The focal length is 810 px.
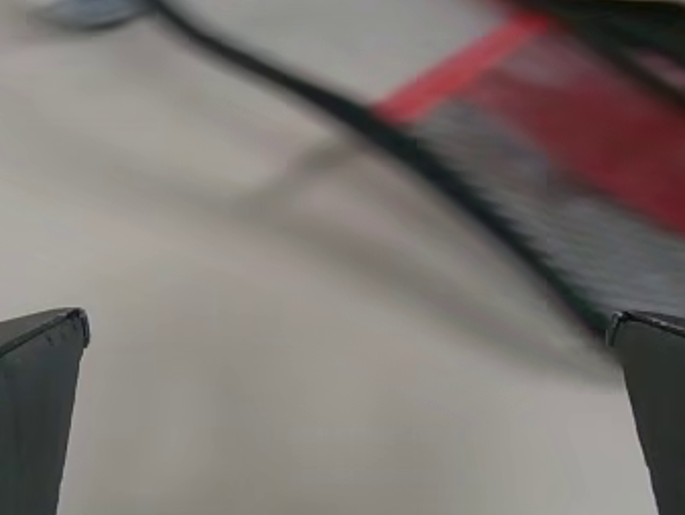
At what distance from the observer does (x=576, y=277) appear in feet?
0.590

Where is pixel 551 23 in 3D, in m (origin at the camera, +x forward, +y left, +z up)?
(0.251, -0.064, 0.072)

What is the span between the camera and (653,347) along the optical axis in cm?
9.8

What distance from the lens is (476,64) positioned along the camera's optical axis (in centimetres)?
23.1

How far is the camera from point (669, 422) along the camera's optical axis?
9.3 cm

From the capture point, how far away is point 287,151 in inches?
8.10

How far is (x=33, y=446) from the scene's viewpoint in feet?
0.264

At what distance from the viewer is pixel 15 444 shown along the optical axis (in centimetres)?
7.5

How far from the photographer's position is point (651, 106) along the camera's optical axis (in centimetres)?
23.2

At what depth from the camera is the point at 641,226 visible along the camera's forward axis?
19.9cm

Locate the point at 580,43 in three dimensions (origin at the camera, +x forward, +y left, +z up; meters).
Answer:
(0.246, -0.071, 0.064)
